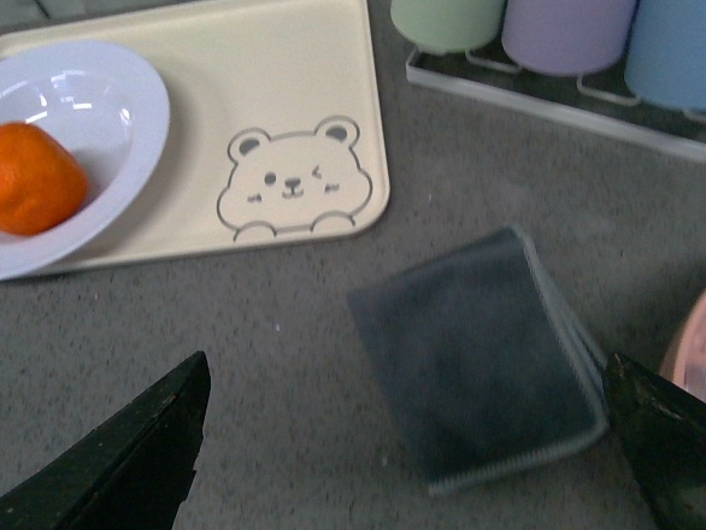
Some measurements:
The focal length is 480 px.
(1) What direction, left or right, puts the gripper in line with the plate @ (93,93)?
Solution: Left
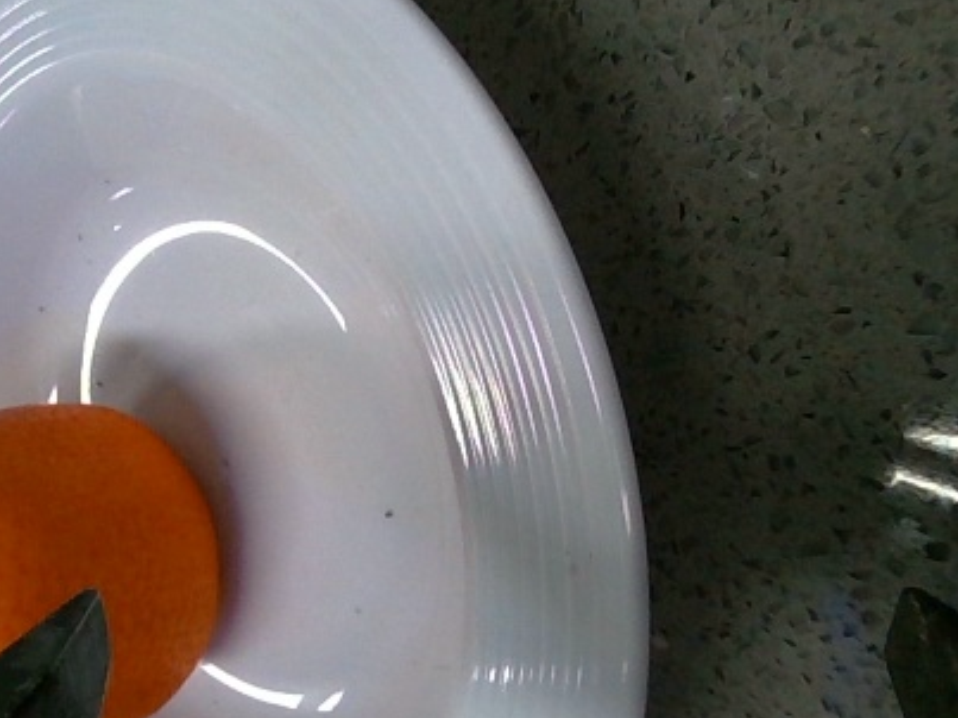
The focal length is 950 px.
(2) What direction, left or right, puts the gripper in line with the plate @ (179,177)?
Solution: Left
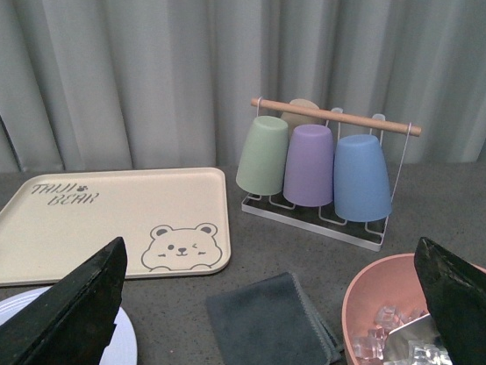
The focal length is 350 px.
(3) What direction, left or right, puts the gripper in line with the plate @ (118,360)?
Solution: Left
